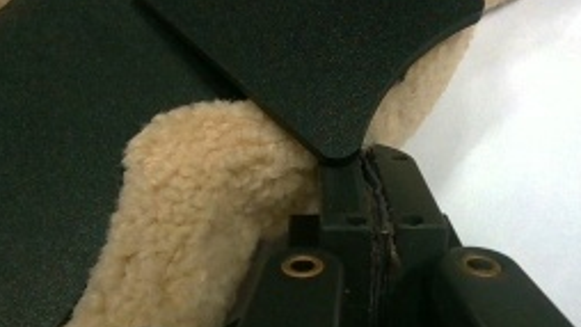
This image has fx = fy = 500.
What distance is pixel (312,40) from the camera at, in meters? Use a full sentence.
The estimated depth of pixel (312,40) from the camera is 0.106 m.
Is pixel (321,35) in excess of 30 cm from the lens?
No
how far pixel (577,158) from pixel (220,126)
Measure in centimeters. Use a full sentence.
The distance separating pixel (577,158) and pixel (220,126) is roughly 9.0 cm.
